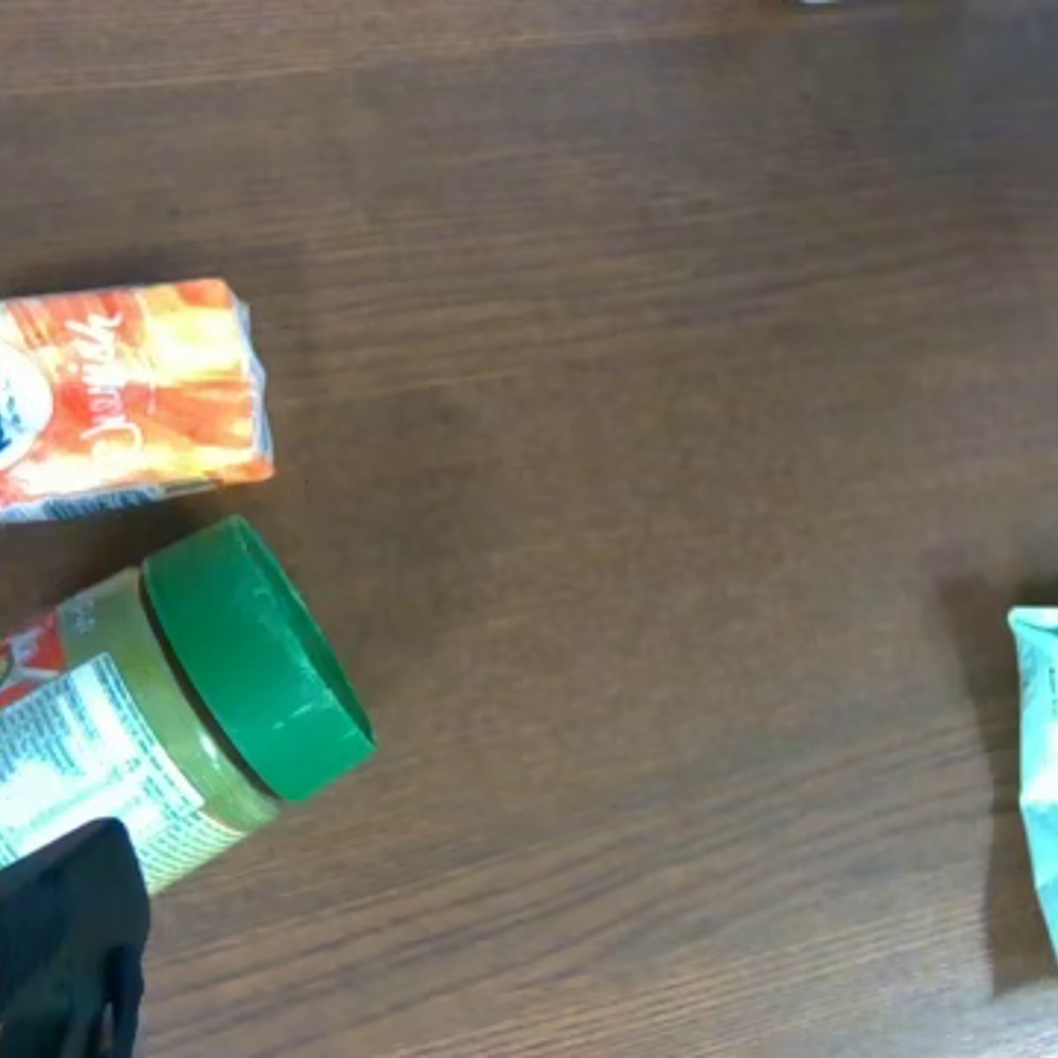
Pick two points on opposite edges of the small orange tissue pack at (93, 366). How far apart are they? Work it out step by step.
Actual size ~ 5.5 cm
Edge pixels: (83, 291), (112, 507)
Size in pixels = sqrt((112 - 83)**2 + (507 - 291)**2) = 218 px
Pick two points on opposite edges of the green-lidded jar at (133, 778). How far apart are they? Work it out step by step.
Actual size ~ 6.2 cm
Edge pixels: (42, 614), (185, 871)
Size in pixels = sqrt((185 - 42)**2 + (871 - 614)**2) = 294 px
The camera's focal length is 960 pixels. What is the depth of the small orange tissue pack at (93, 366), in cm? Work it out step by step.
Depth = focal length * actual size / size in pixels = 960 * 5.5 / 218 = 24.2 cm
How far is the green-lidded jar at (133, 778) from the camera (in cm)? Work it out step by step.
Depth = focal length * actual size / size in pixels = 960 * 6.2 / 294 = 20.2 cm
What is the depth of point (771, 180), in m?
0.310
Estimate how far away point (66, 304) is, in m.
0.238
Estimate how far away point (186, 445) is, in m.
0.241
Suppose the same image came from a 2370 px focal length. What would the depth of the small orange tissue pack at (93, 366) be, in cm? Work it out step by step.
Depth = focal length * actual size / size in pixels = 2370 * 5.5 / 218 = 59.8 cm
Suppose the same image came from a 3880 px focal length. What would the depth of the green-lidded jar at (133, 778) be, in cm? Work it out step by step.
Depth = focal length * actual size / size in pixels = 3880 * 6.2 / 294 = 81.8 cm
